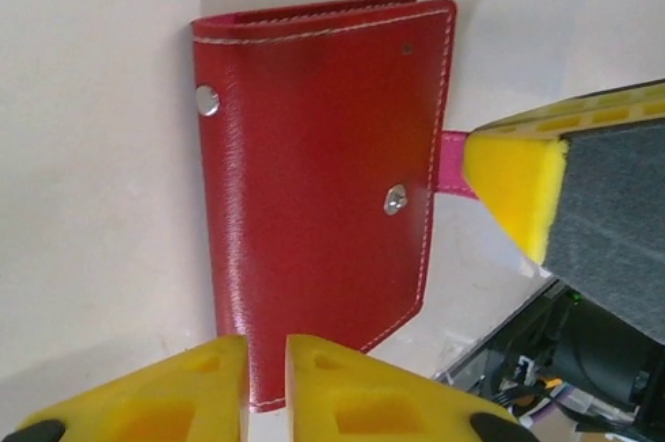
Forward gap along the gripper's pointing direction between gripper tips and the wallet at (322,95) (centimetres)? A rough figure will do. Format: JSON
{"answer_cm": 5}

